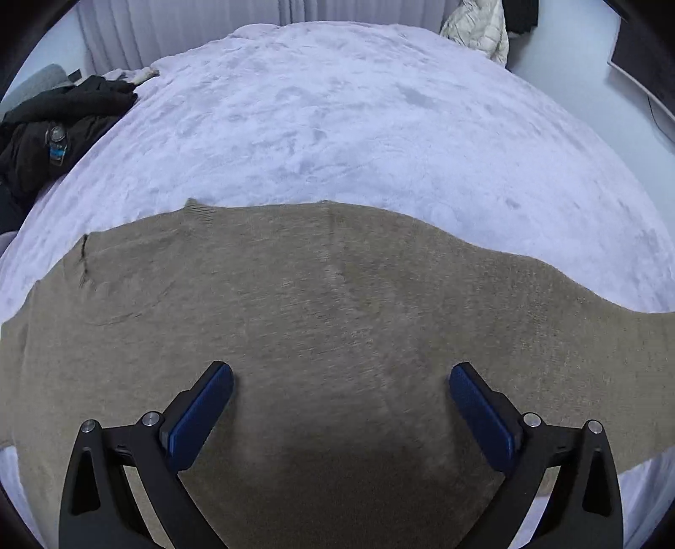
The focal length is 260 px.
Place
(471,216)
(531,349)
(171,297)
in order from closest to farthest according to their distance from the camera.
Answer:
(531,349) → (171,297) → (471,216)

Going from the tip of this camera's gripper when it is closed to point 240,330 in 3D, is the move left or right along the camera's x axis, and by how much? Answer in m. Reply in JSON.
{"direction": "left", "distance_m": 0.052}

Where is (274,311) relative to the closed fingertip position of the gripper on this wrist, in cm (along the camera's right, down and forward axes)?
(-3.4, -2.3, 0.3)

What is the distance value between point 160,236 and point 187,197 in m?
0.04

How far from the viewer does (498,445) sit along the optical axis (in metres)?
0.06

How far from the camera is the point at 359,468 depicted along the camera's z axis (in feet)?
0.32

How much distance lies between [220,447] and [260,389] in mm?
39

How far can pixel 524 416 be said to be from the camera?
6.2cm

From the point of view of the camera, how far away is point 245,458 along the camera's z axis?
100 millimetres

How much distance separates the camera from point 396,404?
0.11m

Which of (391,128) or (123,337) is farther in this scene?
(391,128)

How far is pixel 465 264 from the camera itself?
0.14 m

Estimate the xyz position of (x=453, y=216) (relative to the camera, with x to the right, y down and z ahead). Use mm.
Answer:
(80, -50, 165)

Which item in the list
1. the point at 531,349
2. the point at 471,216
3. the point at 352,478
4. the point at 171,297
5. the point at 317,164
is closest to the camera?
the point at 352,478

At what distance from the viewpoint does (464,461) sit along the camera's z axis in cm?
9.5

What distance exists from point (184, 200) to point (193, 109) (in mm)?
208

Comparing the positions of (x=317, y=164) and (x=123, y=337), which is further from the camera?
(x=317, y=164)

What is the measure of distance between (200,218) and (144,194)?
0.321 ft

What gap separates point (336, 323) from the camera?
12.9cm

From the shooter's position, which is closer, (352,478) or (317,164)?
(352,478)

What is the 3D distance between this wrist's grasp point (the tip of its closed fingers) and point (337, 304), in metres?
0.03

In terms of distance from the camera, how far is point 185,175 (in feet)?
0.64

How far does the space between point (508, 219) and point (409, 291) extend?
11.1 cm

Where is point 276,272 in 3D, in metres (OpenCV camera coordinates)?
(-0.036, -0.009, 0.143)

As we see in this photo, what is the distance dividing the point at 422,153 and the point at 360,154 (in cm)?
5.5

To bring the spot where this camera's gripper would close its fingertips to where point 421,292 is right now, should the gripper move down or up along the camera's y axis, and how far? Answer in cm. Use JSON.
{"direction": "up", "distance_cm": 3.3}

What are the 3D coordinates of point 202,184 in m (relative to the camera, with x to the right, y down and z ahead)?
(-0.118, -0.089, 0.189)
